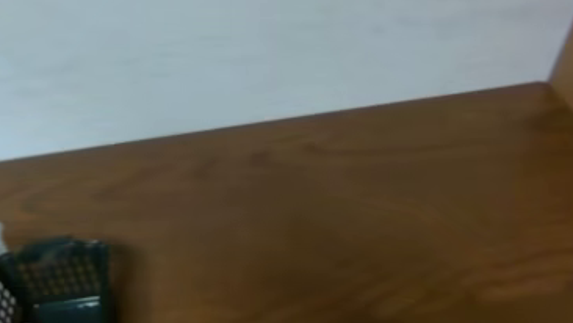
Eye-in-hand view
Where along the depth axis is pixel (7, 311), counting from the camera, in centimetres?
50 centimetres
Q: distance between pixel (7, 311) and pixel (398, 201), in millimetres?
480 millimetres
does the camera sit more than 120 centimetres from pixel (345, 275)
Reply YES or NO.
NO
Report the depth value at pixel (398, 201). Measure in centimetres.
67 centimetres
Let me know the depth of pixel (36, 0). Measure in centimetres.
58 centimetres
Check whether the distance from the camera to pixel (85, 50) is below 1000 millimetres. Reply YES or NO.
YES
